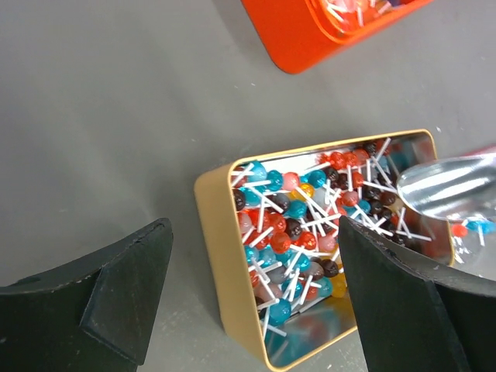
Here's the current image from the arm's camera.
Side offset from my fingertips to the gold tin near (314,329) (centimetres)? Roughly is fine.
right: 4
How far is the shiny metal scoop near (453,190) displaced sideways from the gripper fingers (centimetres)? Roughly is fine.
right: 14
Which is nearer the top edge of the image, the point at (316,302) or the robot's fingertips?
the robot's fingertips
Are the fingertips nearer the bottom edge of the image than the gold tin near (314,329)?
no
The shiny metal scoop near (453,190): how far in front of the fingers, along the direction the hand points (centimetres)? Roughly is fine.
5
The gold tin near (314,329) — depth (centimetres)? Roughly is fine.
19
